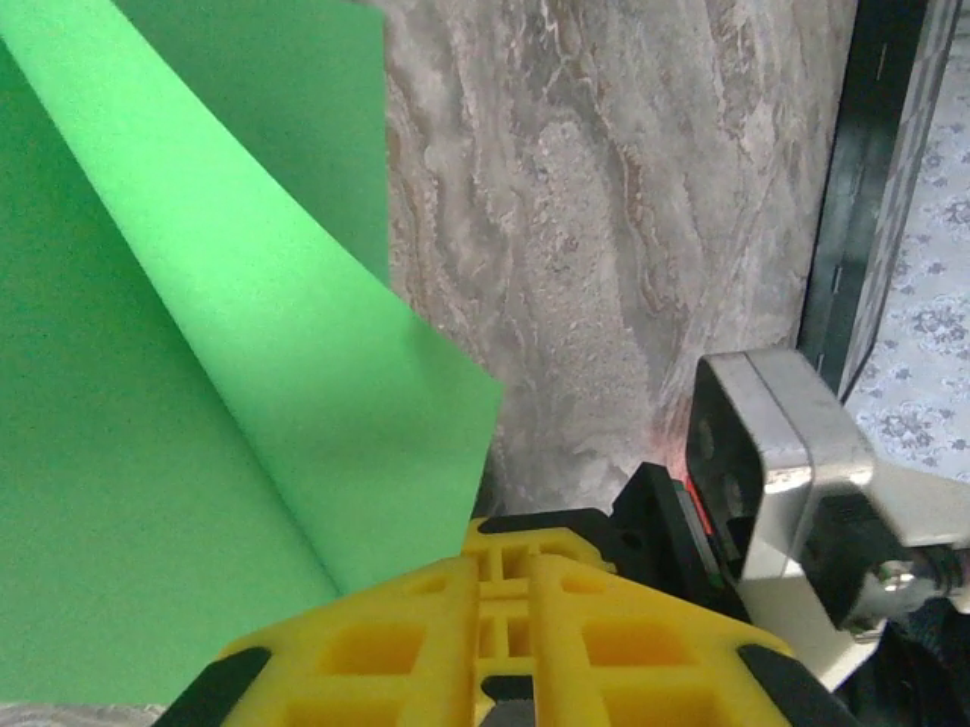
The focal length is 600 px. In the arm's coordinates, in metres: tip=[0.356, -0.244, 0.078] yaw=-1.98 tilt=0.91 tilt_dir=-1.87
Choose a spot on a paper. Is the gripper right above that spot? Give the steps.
Paper: at (182, 379)
Going straight down, the gripper lands at: (275, 464)
Offset right in the image: about -0.016 m
Offset up in the image: about 0.025 m
Image right, in the arm's axes = (cos(yaw), sin(yaw)) = (cos(-1.98), sin(-1.98)) = (-0.398, -0.917)
Image up, in the arm's axes = (-sin(yaw), cos(yaw)) = (0.917, -0.398)
Move = offset right * image right + offset up * image up = -0.016 * (-0.398, -0.917) + 0.025 * (0.917, -0.398) = (0.029, 0.005) m
New position = tip + move = (0.356, -0.244) + (0.029, 0.005) = (0.385, -0.239) m
Distance to move = sqrt(0.029^2 + 0.005^2) = 0.029 m
Lined up (within 0.02 m)? 0.029 >= 0.02, so no
